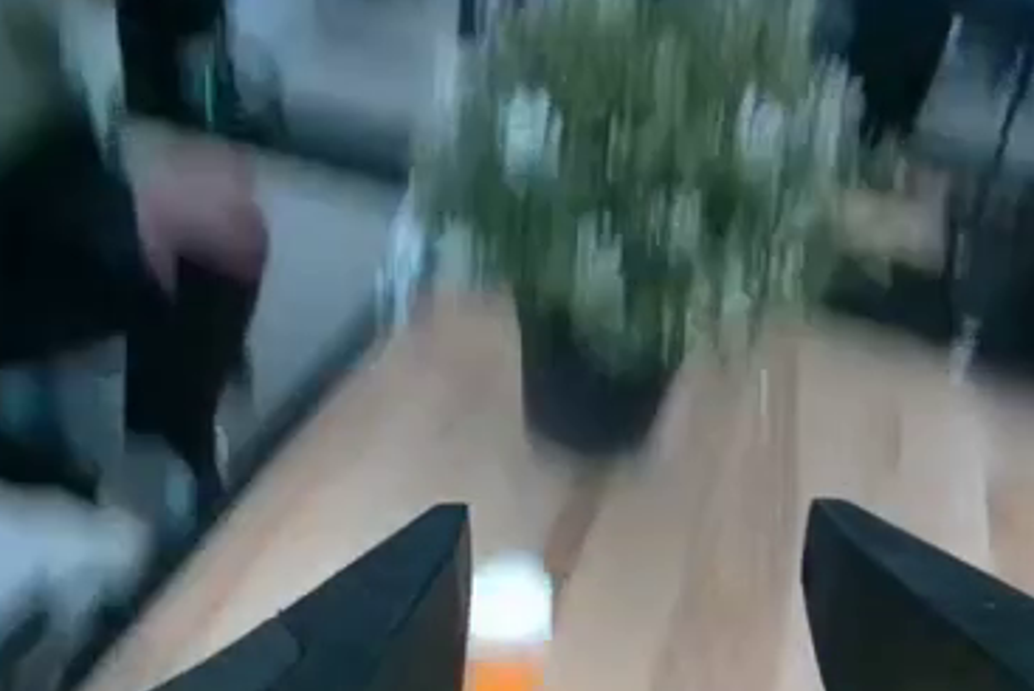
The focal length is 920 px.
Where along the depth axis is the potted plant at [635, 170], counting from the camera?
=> Close to 12.5 in.
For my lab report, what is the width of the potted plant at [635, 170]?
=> roughly 6.1 in
